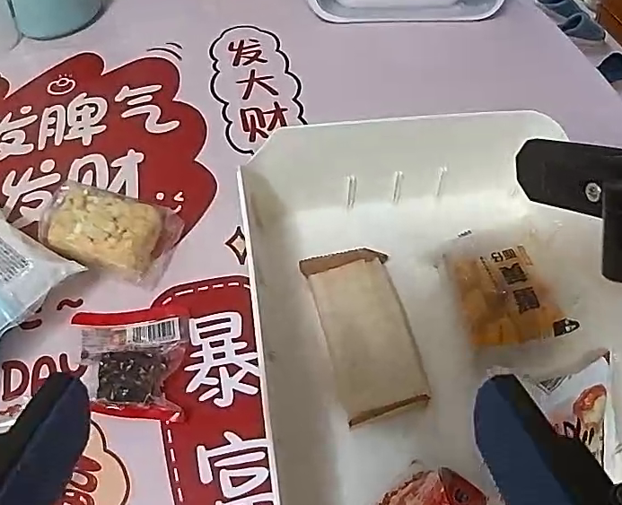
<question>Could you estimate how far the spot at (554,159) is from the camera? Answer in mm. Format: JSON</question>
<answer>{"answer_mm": 141}</answer>
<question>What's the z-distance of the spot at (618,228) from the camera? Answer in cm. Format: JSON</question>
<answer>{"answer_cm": 9.4}</answer>
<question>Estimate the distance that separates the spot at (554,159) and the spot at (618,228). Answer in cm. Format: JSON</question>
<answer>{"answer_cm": 5.2}</answer>
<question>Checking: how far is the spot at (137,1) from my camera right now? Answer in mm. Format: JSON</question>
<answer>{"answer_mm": 635}</answer>
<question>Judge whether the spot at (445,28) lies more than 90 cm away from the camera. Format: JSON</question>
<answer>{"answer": false}</answer>
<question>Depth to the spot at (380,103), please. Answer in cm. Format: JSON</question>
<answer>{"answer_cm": 52.3}</answer>
